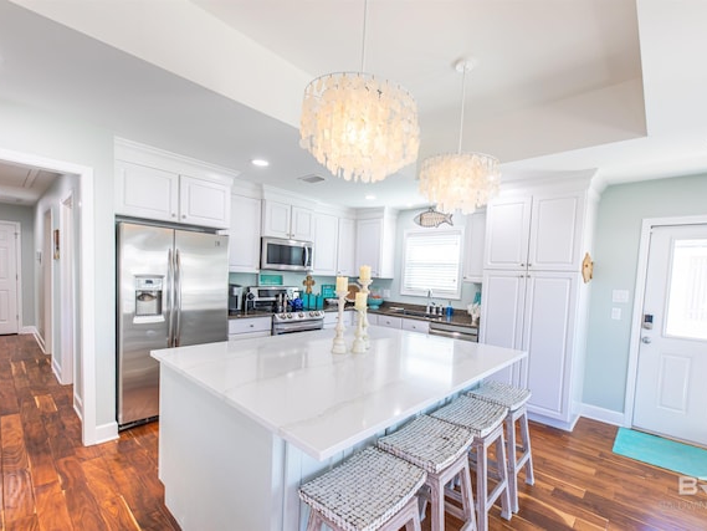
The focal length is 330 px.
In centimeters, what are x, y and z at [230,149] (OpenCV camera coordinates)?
(-104, -98, 283)

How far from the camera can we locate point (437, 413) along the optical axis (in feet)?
5.99

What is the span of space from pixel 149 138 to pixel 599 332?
15.1 feet

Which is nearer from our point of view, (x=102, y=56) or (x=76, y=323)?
(x=102, y=56)

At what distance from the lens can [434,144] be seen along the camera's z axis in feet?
10.3

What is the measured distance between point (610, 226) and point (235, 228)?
161 inches

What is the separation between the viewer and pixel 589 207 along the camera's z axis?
3.06m

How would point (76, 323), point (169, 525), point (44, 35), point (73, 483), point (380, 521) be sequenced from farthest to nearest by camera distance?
1. point (76, 323)
2. point (73, 483)
3. point (169, 525)
4. point (44, 35)
5. point (380, 521)

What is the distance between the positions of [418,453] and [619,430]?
300 cm

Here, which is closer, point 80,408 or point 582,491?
point 582,491

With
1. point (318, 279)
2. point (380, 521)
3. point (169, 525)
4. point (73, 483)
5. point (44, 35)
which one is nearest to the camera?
point (380, 521)

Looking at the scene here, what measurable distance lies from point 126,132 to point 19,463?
248 cm

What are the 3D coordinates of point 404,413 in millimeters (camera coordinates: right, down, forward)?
(191, 547, 1208)

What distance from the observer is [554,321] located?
3.11m

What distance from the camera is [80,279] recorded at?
8.73 ft

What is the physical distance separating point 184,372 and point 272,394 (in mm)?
541

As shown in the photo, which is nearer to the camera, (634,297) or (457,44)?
(457,44)

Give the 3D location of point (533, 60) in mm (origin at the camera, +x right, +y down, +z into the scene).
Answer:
(1138, -1290, 2029)

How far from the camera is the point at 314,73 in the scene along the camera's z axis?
237 centimetres

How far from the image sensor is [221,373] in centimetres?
154

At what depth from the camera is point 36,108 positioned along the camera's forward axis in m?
2.29

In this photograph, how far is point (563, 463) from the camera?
2.54m

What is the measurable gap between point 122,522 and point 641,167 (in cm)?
450
